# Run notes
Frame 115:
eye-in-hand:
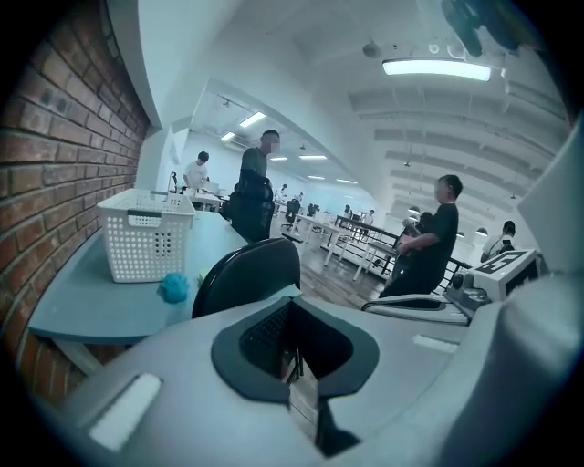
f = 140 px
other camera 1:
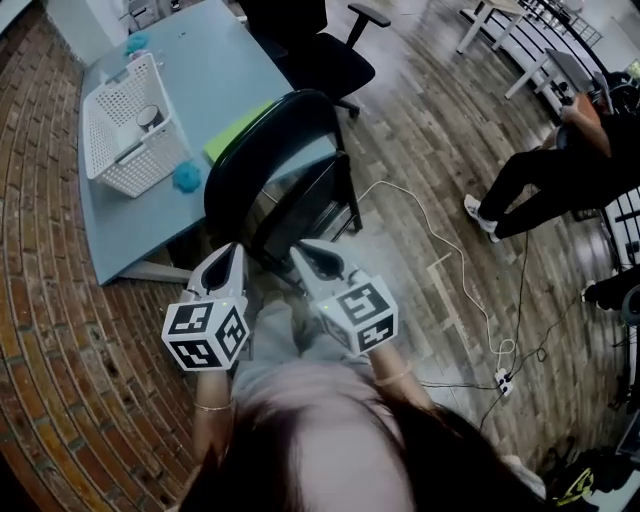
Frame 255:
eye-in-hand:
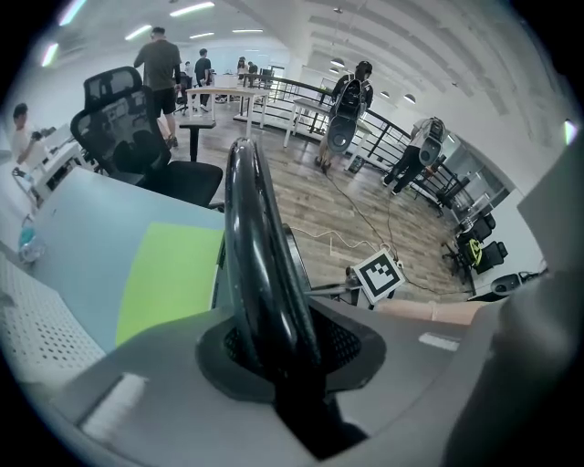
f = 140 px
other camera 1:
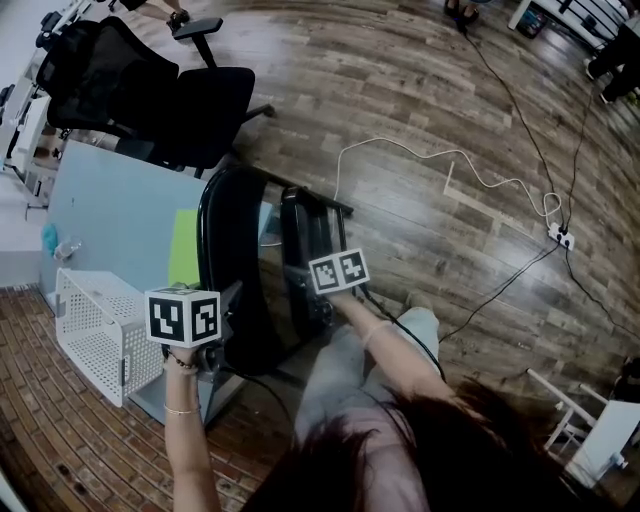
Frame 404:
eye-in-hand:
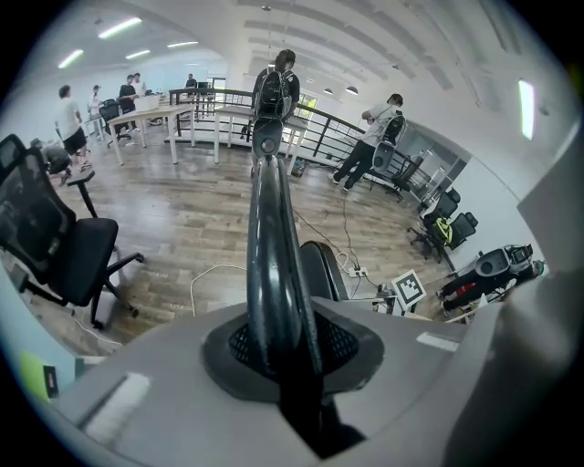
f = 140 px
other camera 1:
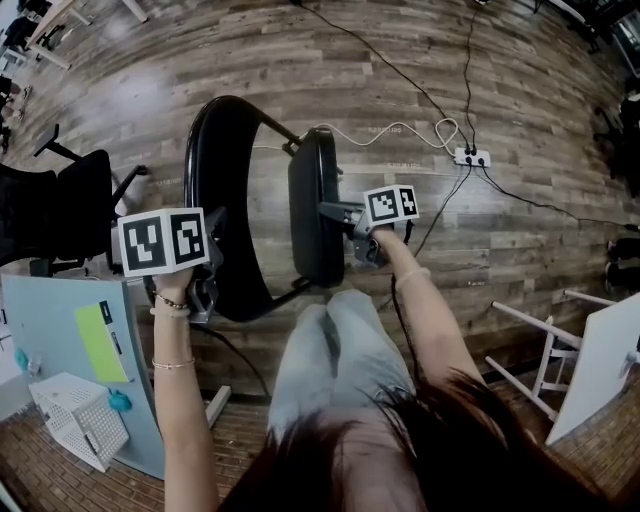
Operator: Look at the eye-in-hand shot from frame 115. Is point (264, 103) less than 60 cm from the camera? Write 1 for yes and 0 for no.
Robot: 0
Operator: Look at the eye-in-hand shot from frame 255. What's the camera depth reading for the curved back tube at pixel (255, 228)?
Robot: 8 cm.
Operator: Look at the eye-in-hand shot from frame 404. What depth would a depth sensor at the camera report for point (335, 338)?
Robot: 7 cm.
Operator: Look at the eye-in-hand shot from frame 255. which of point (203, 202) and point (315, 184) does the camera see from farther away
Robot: Point (315, 184).
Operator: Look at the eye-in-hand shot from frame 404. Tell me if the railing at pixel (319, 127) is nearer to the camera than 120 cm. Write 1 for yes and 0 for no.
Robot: 0
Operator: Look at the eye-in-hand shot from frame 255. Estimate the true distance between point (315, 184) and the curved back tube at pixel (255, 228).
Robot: 172 cm.
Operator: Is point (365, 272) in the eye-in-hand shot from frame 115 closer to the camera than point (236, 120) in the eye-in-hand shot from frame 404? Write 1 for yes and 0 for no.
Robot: 0
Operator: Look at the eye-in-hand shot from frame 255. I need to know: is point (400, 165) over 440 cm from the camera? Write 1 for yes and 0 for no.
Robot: 0
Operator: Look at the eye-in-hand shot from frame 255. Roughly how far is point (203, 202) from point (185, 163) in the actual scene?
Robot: 40 cm.
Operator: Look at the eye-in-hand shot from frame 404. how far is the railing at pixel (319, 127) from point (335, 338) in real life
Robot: 301 cm.
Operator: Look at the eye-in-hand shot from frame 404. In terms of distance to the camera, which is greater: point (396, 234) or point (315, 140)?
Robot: Point (315, 140).
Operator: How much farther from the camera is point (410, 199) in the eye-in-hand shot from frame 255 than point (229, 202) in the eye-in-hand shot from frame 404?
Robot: 102 cm.
